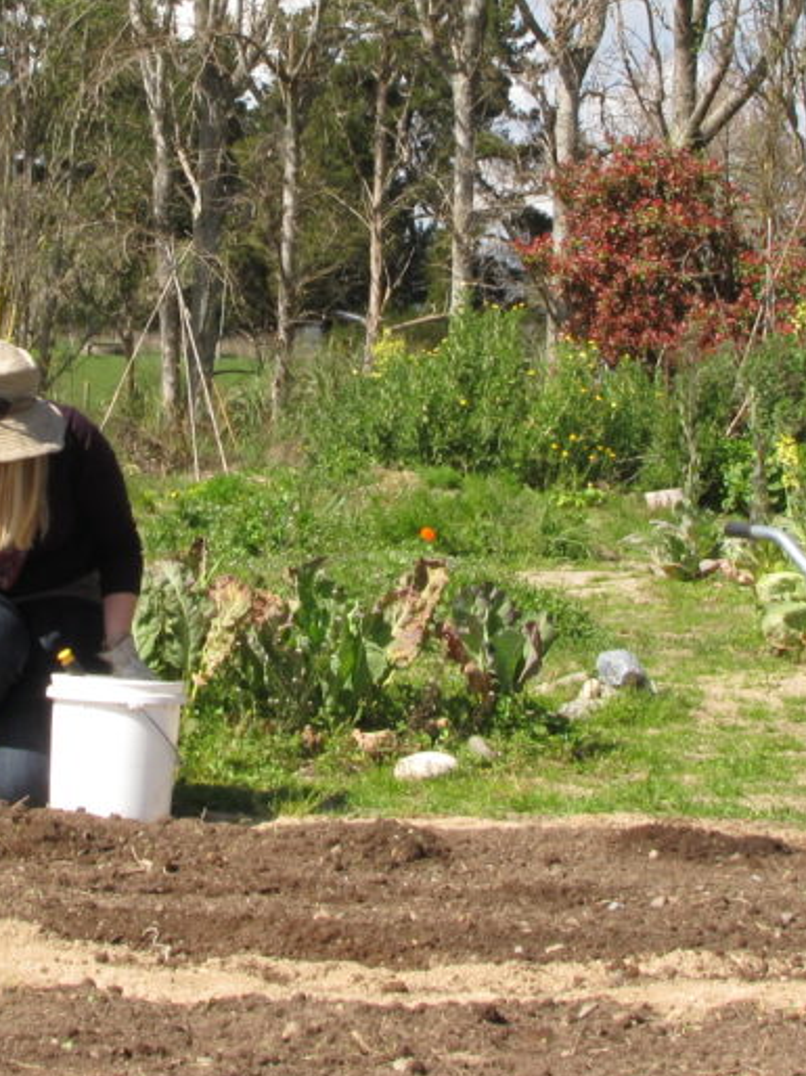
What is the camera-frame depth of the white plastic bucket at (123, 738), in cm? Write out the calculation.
Edge pixels: (115, 675), (115, 818)
Real span across the view ~ 30.5 cm
Apparent span = 818 - 675 = 143 px
Focal length ~ 1870 px
Distance from the camera = focal length * real span / apparent span = 1870 * 30.5 / 143 = 398.8 cm
